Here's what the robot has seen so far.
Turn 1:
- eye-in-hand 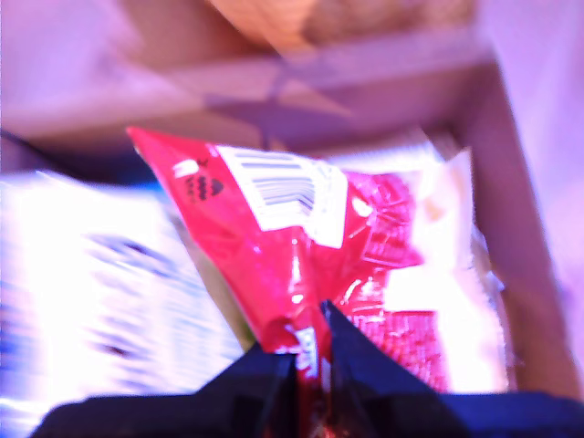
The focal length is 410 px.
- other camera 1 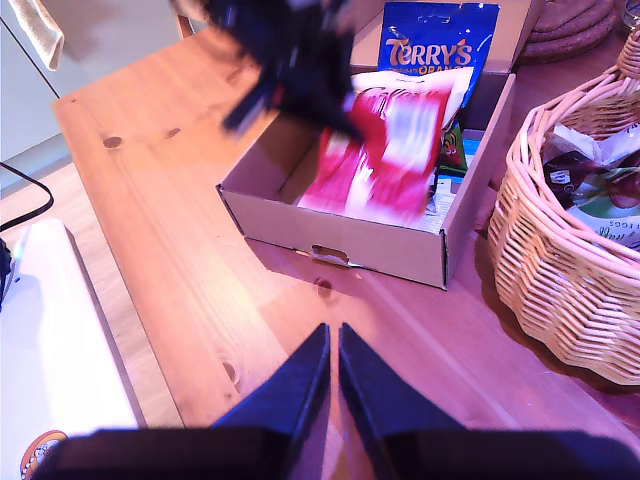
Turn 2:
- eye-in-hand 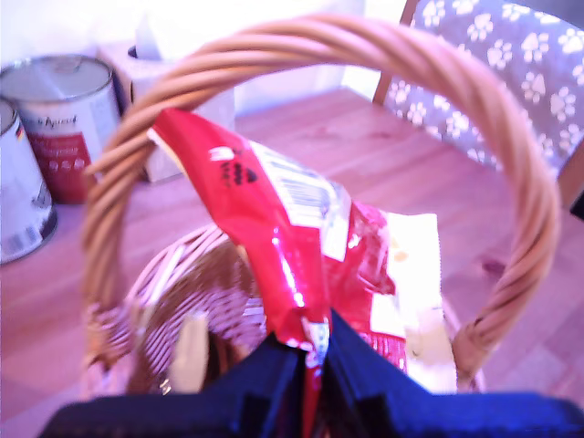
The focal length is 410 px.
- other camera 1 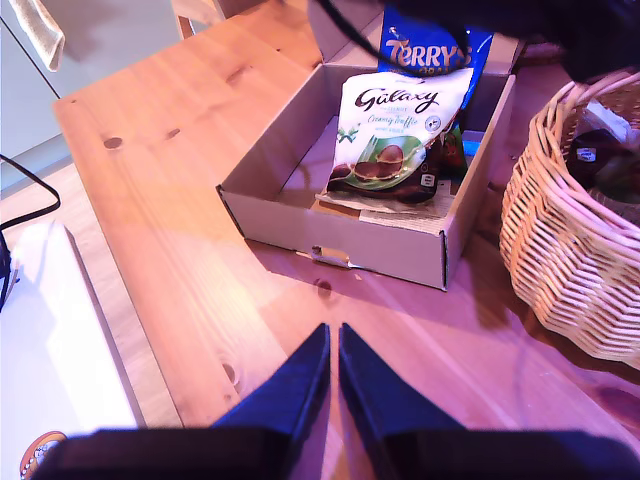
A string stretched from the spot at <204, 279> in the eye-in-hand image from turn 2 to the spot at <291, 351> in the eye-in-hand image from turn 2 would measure 155 mm.
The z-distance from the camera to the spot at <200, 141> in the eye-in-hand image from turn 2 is 109 mm.
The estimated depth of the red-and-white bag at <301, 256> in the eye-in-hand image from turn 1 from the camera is 101 mm.
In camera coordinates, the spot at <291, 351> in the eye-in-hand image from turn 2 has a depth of 96 mm.
